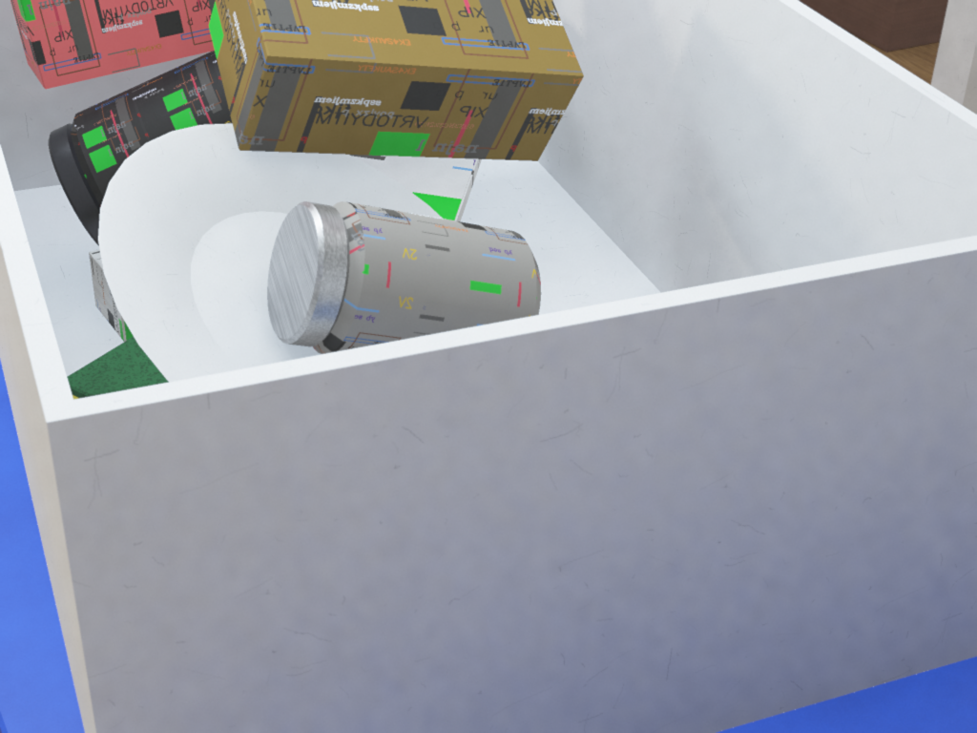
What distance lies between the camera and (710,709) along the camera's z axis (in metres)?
0.624

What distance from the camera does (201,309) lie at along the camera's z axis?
680 mm

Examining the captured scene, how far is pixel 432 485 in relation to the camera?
50.0cm

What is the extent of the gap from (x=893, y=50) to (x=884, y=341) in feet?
8.868

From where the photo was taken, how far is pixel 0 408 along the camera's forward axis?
31.97 inches

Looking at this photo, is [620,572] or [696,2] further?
[696,2]

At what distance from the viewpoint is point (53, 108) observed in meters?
0.996

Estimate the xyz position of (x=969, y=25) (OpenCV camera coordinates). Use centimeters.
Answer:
(56.9, -40.3, 177.1)

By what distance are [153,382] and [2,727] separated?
210 millimetres

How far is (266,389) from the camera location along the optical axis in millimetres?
454

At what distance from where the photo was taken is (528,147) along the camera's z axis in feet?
2.653

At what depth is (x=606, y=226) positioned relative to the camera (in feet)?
3.249

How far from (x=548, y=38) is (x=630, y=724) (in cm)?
36.1

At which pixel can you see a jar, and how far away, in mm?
(392, 277), 662 mm

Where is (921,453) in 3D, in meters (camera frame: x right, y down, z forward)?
(0.170, 0.034, 0.587)

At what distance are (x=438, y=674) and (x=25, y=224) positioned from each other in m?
0.553

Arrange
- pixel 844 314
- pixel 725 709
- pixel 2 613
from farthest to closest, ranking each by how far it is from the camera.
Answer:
1. pixel 2 613
2. pixel 725 709
3. pixel 844 314

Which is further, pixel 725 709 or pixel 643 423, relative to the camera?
pixel 725 709
